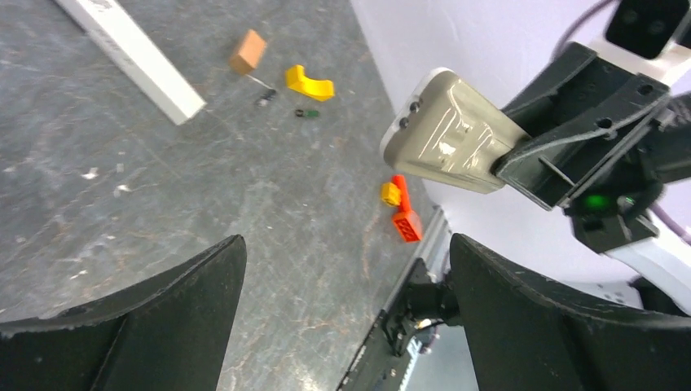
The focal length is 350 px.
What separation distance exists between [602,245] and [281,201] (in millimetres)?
350

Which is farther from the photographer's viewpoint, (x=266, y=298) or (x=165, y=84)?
(x=266, y=298)

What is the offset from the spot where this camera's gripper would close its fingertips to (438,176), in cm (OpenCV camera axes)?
(4.6, -2.9, 2.8)

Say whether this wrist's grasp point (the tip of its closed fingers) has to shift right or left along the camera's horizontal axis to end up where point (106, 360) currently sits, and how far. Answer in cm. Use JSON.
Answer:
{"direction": "left", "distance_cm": 4.2}

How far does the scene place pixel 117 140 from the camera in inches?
11.68

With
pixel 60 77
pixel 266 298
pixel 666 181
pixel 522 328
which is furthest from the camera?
pixel 266 298

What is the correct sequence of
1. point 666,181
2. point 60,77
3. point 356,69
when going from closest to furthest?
1. point 60,77
2. point 666,181
3. point 356,69

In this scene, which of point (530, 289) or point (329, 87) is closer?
point (530, 289)

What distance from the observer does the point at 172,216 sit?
0.32 m

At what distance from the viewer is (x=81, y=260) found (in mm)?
259

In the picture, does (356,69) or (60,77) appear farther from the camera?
(356,69)

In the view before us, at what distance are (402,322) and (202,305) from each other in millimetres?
534

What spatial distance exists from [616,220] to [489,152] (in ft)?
0.72

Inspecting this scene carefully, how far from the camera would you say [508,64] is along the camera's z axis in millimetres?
679

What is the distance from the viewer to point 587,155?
0.23m

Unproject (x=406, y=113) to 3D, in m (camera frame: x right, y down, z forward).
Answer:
(0.024, -0.036, 0.153)

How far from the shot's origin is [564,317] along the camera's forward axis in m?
0.07

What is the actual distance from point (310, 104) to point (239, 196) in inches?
8.13

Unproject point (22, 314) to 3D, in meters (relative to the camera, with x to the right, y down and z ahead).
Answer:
(-0.214, 0.077, 0.228)

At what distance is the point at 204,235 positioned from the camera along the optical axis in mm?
344

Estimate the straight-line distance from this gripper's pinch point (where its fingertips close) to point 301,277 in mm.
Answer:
306

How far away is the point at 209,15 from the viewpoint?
0.41 metres

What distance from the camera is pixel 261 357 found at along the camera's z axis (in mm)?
368

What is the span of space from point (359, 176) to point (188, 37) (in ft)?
1.06

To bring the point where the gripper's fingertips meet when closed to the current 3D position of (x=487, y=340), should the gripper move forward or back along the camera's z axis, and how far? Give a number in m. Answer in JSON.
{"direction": "back", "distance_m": 0.042}

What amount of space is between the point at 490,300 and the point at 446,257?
2.443 ft

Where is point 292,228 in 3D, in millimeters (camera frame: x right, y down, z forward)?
(-74, 40, 443)
